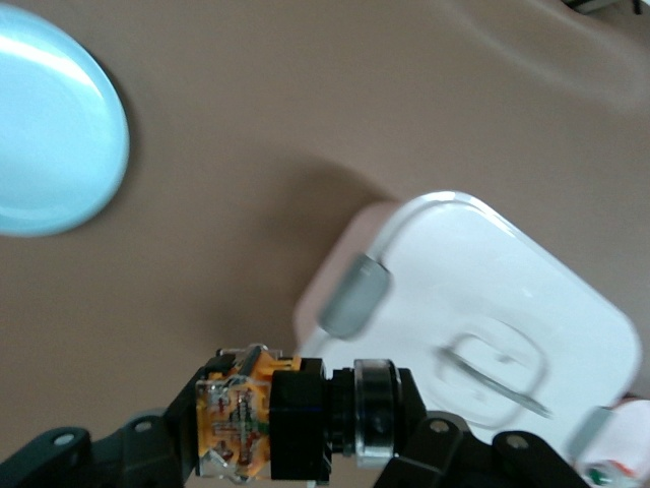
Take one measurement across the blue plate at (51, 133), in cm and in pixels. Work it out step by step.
True size ~ 17.0 cm
Edge pixels: (64, 231), (65, 34)
Size in pixels = sqrt((65 - 64)**2 + (231 - 34)**2) = 197 px
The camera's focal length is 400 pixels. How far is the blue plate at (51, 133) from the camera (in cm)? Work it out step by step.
Distance from the camera = focal length * true size / size in pixels = 400 * 17.0 / 197 = 34.5 cm
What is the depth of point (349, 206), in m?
0.445
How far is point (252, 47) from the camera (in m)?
0.382
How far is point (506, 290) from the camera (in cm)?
33.6
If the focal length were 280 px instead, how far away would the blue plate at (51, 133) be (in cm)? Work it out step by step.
Distance from the camera = focal length * true size / size in pixels = 280 * 17.0 / 197 = 24.2 cm
